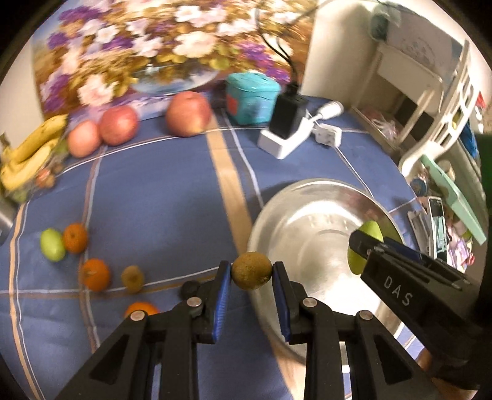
Q1. How wide is the brown fruit near (251, 268) where the fingers would close on it? [millimetres] Reply in plain English.
A1. From the image, the width of the brown fruit near (251, 268) is estimated at 26mm.

Q2. Which sits closer to the camera, the green fruit near (371, 228) or the teal tin near (251, 93), in this frame? Reply in plain English.
A2. For the green fruit near (371, 228) versus the teal tin near (251, 93), closer to the camera is the green fruit.

Q3. Camera distance of the wide steel bowl near (304, 227)? [millimetres] Reply in plain English.
A3. The camera sees the wide steel bowl near (304, 227) at a depth of 231mm.

